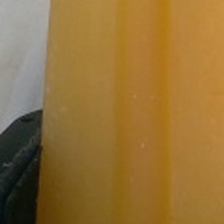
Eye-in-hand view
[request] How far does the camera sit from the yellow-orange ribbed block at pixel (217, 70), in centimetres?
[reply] Estimated at 7.7 centimetres.
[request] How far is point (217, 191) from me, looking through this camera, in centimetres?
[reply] It's roughly 7.3 centimetres from the lens.
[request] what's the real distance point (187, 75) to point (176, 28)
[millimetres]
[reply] Around 10 millimetres, point to point.
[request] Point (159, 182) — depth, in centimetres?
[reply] Somewhere near 7.5 centimetres.
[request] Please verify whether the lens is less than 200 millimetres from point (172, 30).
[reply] yes
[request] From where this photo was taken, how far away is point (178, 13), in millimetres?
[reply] Maybe 80 millimetres.
